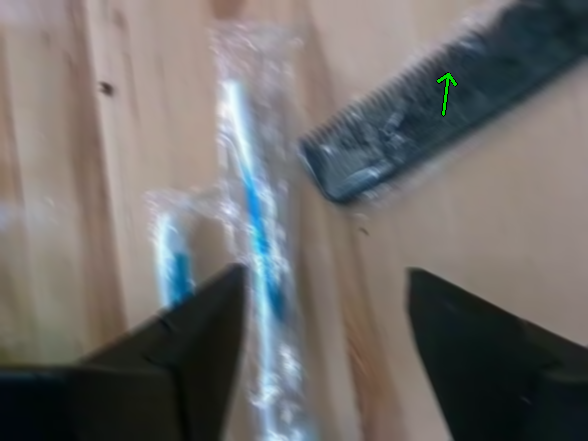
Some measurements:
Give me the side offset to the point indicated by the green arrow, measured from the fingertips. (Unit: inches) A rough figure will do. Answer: Right 2 inches.
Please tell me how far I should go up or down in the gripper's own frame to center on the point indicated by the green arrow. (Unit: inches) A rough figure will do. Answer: Up 2 inches.
